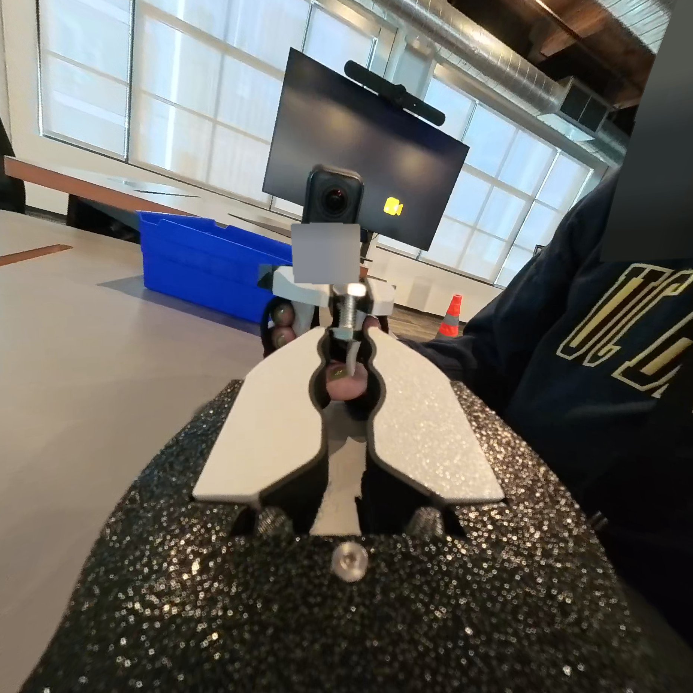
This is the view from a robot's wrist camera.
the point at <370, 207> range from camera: 2.8 meters
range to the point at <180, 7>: 2.9 meters
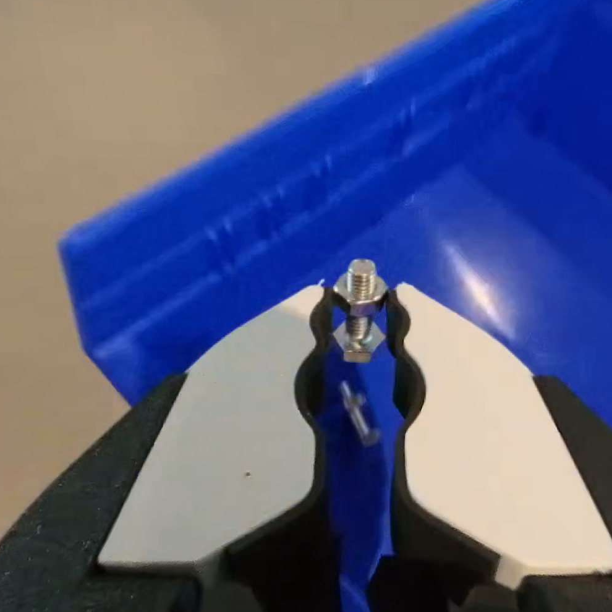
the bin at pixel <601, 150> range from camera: 0.3 meters
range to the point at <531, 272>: 0.3 meters
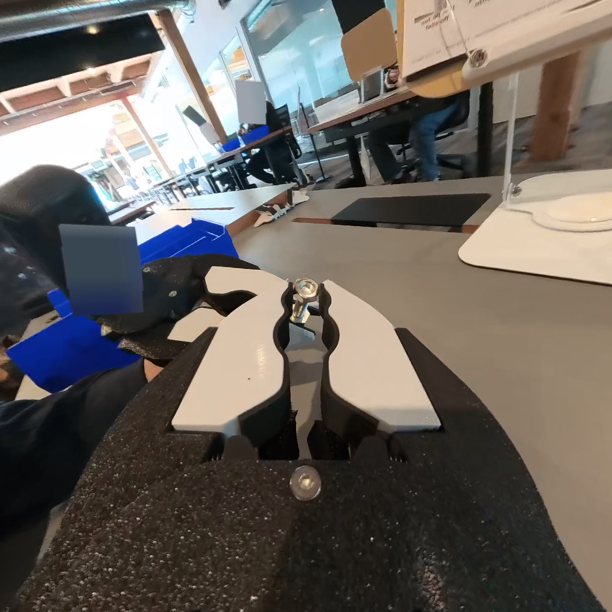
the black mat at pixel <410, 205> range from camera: 0.4 meters
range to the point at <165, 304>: 0.2 meters
